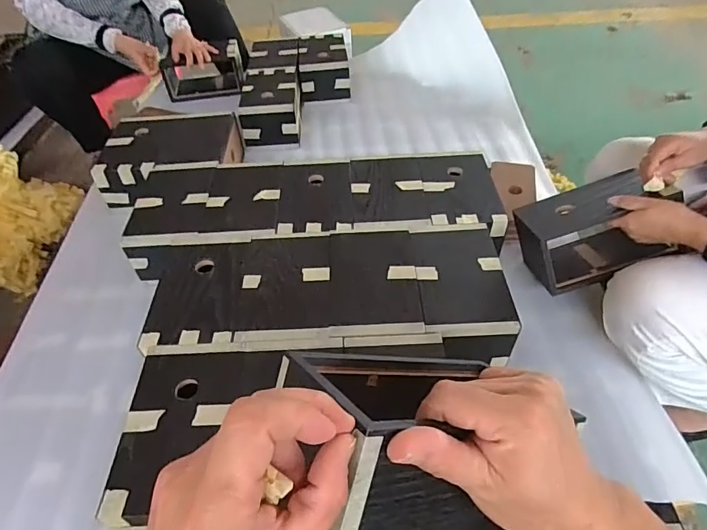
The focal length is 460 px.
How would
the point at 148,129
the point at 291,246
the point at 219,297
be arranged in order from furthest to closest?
1. the point at 148,129
2. the point at 291,246
3. the point at 219,297

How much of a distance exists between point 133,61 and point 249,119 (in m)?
0.530

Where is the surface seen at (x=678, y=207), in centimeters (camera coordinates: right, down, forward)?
(46.3, -8.2, 65.3)

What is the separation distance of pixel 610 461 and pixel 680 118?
188.7 cm

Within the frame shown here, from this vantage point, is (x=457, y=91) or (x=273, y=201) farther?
(x=457, y=91)

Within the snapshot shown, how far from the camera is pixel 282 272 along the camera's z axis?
2.401 feet

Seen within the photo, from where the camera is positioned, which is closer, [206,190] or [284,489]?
[284,489]

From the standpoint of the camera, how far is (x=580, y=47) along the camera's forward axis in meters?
2.258

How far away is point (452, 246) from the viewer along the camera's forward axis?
2.481 ft

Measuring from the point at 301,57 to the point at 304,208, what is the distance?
0.690 metres

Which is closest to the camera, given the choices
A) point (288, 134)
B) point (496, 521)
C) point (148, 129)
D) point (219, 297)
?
point (496, 521)

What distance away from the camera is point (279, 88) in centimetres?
119.1

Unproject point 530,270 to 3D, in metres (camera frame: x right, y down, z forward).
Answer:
(0.328, 0.010, 0.852)

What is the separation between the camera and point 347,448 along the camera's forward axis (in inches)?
9.34

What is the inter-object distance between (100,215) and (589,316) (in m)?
0.993

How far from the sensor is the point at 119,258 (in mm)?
899

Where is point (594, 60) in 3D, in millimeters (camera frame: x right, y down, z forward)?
(1169, -994, 2226)

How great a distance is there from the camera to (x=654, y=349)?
25.61 inches

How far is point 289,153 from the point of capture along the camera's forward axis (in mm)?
1161

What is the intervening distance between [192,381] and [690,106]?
2289mm

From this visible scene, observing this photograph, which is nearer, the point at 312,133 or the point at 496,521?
the point at 496,521

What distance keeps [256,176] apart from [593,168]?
0.667 metres

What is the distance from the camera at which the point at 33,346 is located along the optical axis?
2.546ft
